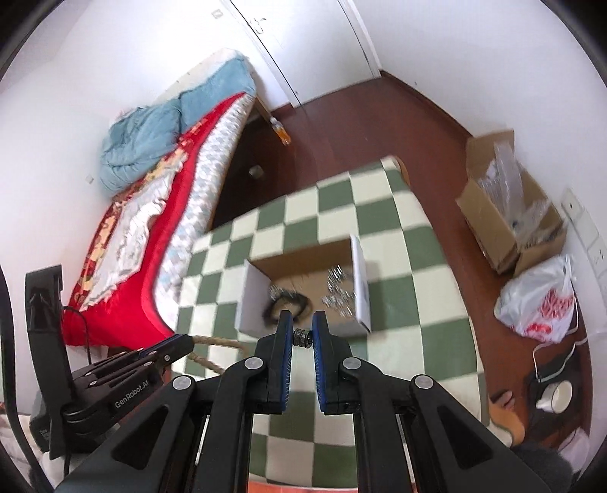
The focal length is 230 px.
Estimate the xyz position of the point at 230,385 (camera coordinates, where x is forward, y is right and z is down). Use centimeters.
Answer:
(6.5, -2.3, 4.1)

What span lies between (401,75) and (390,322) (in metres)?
1.913

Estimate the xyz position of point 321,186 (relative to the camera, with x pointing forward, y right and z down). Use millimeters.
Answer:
(505, 45, -161)

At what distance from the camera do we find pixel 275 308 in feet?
1.302

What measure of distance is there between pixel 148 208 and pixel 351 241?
3.040 ft

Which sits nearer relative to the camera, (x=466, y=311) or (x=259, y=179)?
(x=466, y=311)

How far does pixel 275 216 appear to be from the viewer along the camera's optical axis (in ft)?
1.712

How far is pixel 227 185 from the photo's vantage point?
66.26 inches

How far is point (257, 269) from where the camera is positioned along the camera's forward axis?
40.3cm

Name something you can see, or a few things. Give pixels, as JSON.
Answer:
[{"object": "brown carton", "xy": [505, 229]}, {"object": "plastic bag", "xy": [539, 303]}]

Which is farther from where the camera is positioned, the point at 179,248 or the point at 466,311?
the point at 179,248

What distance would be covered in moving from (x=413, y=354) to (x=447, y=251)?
622mm

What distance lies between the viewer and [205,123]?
134.7 centimetres

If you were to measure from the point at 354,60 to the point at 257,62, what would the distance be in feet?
2.964

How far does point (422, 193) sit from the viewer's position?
0.901 metres

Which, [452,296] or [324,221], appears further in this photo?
[324,221]

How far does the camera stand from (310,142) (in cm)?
148.9

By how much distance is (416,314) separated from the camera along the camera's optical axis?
0.291 metres
